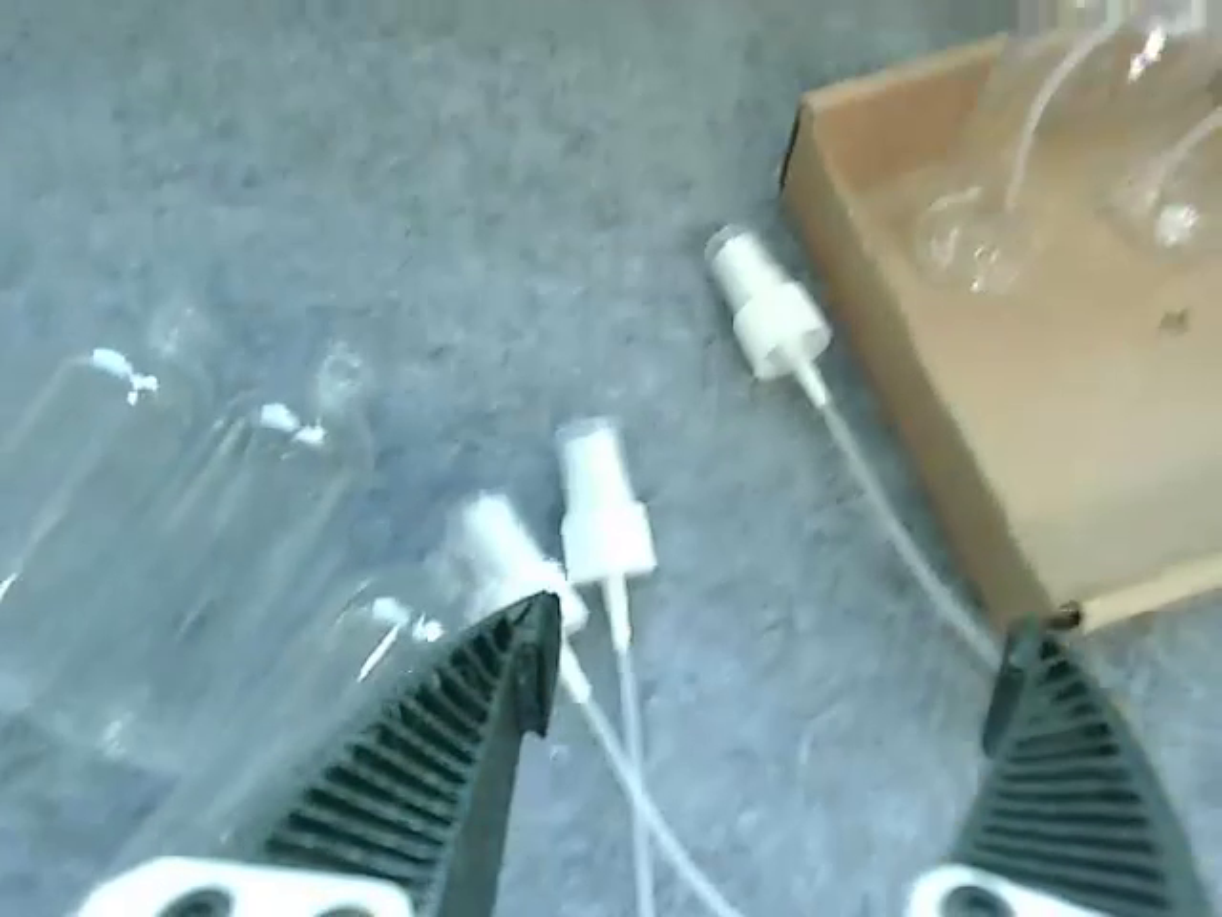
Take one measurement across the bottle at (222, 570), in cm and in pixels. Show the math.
True span ~ 11.8 cm
Edges: (101, 753), (360, 364)
Apparent span = sqrt((360 - 101)**2 + (753 - 364)**2) = 467 px
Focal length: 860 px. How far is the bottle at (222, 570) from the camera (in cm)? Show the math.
Depth = focal length * true span / apparent span = 860 * 11.8 / 467 = 21.7 cm
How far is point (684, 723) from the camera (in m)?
0.213
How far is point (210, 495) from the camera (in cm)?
23.4
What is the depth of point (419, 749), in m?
0.094
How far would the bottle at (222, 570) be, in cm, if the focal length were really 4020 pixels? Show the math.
Depth = focal length * true span / apparent span = 4020 * 11.8 / 467 = 101.6 cm
